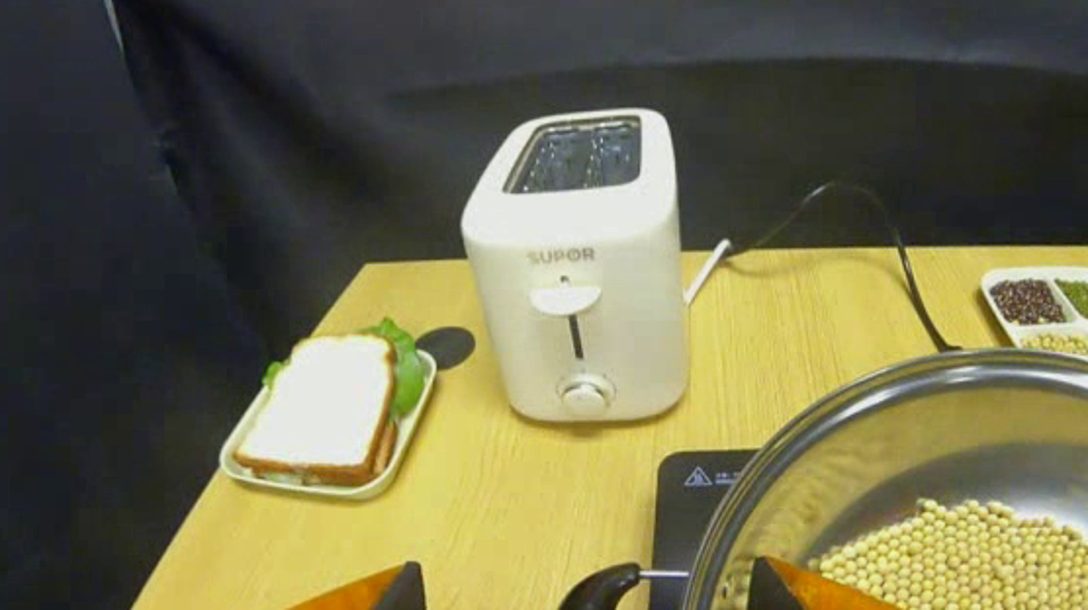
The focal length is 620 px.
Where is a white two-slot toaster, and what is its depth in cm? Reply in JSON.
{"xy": [580, 268], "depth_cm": 32.9}
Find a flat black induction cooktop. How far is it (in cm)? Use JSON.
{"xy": [701, 491], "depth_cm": 25.8}
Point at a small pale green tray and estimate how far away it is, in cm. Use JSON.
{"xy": [349, 493], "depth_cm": 35.2}
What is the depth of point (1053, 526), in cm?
21.4
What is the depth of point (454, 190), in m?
0.638
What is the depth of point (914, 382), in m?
0.229
